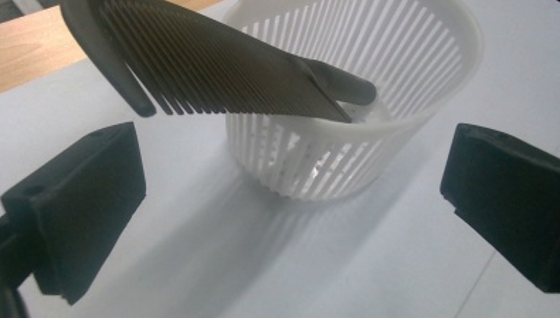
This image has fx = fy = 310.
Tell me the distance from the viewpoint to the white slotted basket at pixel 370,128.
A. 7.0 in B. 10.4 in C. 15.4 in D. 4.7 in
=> D
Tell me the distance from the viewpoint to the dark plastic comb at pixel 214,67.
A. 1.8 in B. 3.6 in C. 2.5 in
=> B
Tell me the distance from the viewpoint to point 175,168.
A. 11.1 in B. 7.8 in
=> B
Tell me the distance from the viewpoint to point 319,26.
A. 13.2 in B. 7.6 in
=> B
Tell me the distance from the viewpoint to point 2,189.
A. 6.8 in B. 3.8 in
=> A
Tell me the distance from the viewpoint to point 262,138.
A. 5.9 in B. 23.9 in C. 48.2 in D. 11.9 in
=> A
